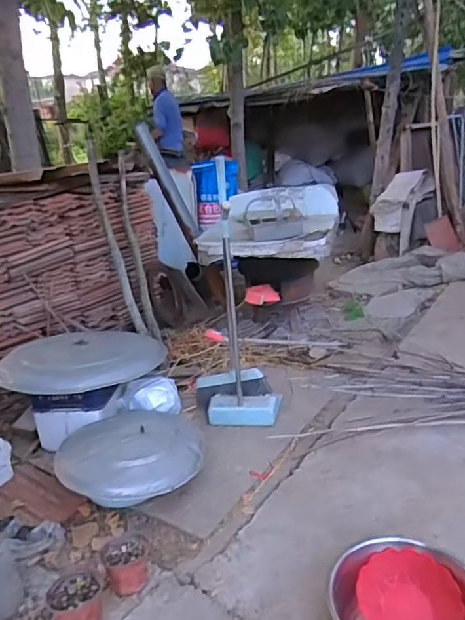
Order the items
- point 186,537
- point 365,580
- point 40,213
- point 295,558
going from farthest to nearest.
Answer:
point 40,213
point 186,537
point 295,558
point 365,580

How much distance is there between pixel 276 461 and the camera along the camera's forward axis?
5.509ft

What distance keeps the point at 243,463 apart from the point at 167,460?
1.031ft

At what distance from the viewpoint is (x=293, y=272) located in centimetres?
267.5

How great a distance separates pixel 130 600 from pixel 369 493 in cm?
70.8

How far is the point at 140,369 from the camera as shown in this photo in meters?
1.894

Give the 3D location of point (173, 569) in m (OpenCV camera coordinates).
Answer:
(-0.151, 0.662, 1.269)

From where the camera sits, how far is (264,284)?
2.759 meters

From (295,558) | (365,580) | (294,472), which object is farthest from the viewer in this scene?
(294,472)

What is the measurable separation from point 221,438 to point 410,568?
0.867 m

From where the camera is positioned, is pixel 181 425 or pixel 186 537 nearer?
pixel 186 537

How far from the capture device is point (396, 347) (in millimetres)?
2423

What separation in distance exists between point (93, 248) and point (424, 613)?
2281mm

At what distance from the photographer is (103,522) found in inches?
58.51

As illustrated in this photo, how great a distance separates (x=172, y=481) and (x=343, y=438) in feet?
2.090

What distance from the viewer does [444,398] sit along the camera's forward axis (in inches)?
71.38

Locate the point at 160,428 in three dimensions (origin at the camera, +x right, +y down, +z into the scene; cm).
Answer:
(-23.1, 38.1, 160.3)

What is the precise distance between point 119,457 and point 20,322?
1.265m

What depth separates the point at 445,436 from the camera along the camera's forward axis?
173.7cm

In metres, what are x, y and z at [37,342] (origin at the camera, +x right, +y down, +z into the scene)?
(-0.764, 0.127, 1.944)

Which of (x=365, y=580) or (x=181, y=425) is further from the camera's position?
(x=181, y=425)

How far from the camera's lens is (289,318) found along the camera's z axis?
285.9cm
